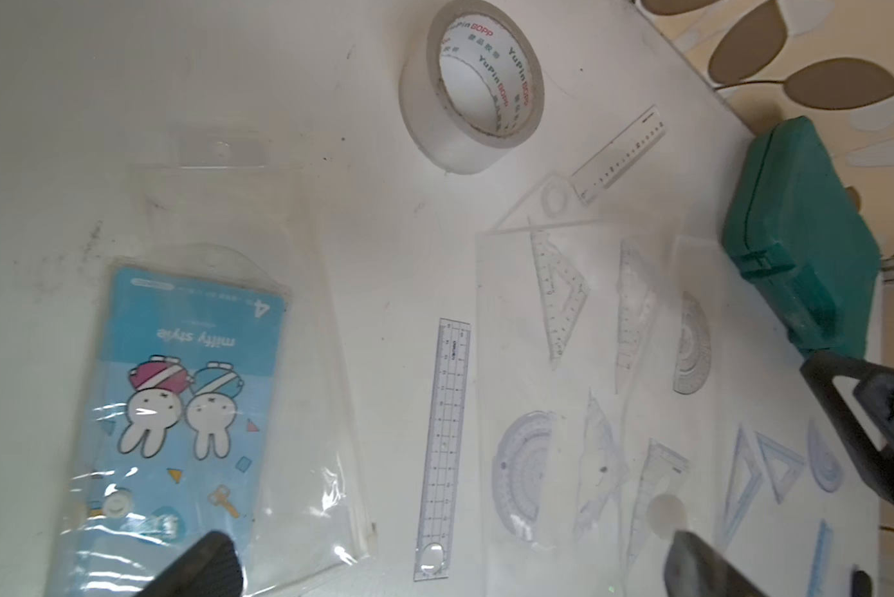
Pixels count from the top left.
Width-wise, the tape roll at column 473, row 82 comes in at 105 millimetres.
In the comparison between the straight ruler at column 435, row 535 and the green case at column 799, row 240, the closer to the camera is the straight ruler.
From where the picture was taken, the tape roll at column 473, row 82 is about 341 millimetres away.
